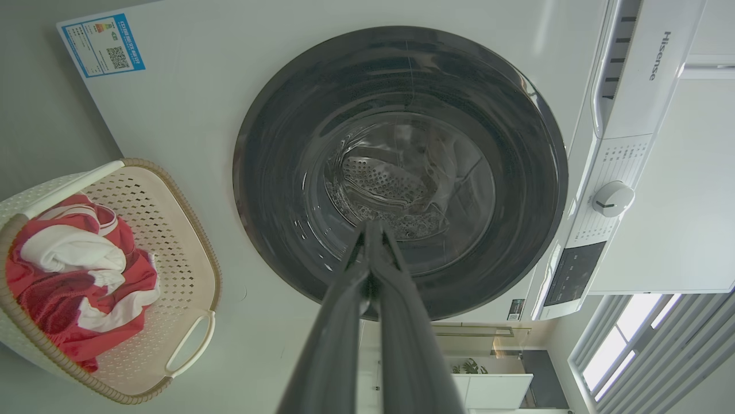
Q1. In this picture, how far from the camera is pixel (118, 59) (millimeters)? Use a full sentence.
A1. Looking through the camera, pixel (118, 59) is about 367 mm away.

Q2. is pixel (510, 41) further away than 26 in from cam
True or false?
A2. False

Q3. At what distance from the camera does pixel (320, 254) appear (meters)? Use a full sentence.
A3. Along the camera's viewing axis, pixel (320, 254) is 0.508 m out.

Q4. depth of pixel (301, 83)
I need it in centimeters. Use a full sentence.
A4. The depth of pixel (301, 83) is 34.6 cm.

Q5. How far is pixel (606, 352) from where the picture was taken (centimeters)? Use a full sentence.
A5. Pixel (606, 352) appears at a camera distance of 222.9 cm.

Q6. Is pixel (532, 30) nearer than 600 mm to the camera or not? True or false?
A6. True

